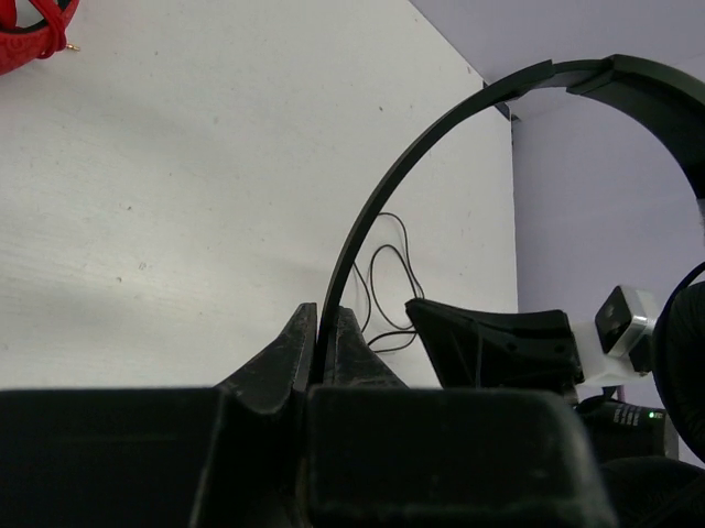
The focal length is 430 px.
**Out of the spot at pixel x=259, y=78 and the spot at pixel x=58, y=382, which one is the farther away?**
The spot at pixel x=259, y=78 lies farther out.

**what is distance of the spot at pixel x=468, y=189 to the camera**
Depth: 70.6 centimetres.

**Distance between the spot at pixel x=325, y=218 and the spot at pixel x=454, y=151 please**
roughly 32.1 centimetres

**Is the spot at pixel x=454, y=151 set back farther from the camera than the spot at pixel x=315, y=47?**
Yes.

